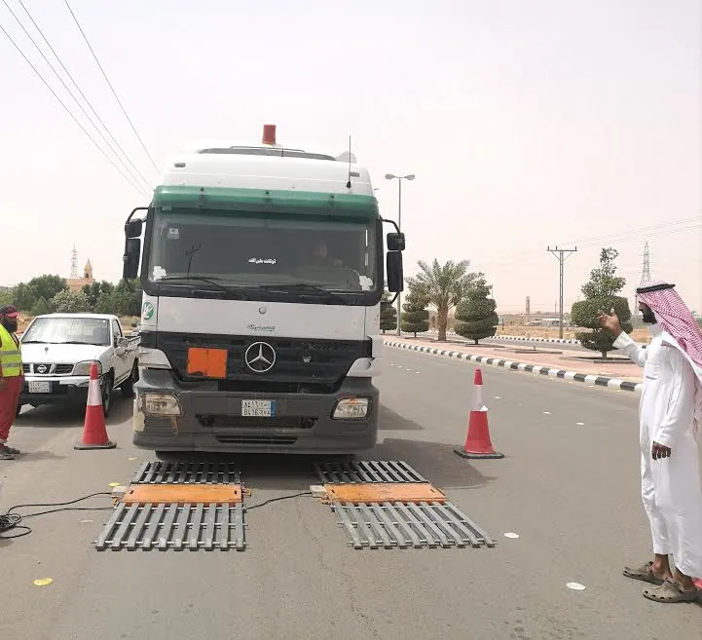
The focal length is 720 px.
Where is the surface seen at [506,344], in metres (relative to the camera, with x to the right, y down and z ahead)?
(8.98, 1.40, 41.78)

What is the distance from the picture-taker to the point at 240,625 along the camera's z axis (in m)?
3.50

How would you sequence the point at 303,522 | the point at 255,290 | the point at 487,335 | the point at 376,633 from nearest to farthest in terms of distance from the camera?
the point at 376,633 < the point at 303,522 < the point at 255,290 < the point at 487,335

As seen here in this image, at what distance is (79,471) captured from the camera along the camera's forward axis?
6.95 metres

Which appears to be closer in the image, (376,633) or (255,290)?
(376,633)

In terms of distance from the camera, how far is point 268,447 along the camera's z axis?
659 centimetres

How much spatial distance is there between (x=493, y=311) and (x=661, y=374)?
33422 millimetres

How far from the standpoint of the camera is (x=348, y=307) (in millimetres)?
6609

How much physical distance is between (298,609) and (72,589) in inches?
49.3

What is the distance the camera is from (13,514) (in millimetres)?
5266

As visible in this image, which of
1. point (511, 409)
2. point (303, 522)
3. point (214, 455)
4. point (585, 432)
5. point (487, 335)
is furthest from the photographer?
point (487, 335)

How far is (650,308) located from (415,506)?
8.48 ft

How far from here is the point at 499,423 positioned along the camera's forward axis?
10.9 meters

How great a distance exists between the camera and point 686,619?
3.70 metres

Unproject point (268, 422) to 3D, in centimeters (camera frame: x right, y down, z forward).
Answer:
(-75, 92, 655)

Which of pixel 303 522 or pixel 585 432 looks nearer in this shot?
pixel 303 522

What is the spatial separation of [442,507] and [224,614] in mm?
2545

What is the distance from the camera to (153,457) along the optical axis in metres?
7.68

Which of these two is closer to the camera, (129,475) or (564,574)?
(564,574)

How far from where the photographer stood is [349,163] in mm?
7117

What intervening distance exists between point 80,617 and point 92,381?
495 cm

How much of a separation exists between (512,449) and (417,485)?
8.68ft

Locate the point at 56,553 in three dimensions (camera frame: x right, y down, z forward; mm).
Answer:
(-1833, 1456, 4516)
